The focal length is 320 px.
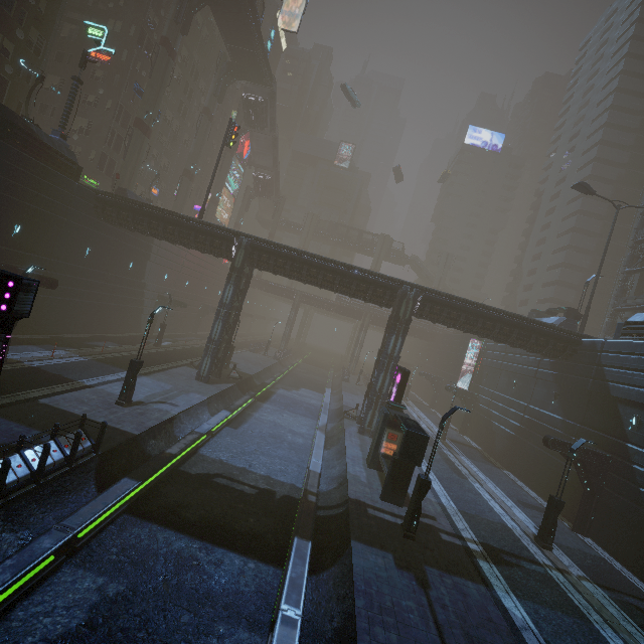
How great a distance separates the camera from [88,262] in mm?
27469

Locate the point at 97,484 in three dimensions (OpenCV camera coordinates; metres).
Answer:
(-8.18, 5.91, 11.71)

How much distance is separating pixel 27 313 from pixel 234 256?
58.4 ft

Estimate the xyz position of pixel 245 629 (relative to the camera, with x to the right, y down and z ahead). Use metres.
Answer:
(-2.04, 8.14, 8.52)

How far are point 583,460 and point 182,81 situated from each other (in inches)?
2513

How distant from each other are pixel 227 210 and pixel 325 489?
6917 centimetres

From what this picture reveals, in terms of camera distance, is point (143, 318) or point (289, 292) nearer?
point (143, 318)

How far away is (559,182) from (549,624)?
72.6 metres

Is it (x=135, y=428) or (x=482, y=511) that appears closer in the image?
(x=135, y=428)

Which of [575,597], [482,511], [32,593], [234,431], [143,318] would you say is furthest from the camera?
[143,318]

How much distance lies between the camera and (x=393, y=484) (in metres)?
15.4

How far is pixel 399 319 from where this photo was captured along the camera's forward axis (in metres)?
24.8

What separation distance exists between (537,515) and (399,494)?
35.9ft

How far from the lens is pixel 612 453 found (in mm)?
18969

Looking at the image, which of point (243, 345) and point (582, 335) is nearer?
point (582, 335)

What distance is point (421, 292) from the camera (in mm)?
26078

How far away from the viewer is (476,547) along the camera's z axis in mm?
13891

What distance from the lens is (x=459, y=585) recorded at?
11172 millimetres

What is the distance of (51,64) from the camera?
35281 millimetres

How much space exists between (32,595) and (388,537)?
35.9 ft

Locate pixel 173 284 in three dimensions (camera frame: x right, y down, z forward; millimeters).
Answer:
(-19172, -4874, 41594)

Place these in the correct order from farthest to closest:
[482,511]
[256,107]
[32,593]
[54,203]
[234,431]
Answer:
[256,107] → [54,203] → [234,431] → [482,511] → [32,593]

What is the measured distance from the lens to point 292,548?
10.9 metres
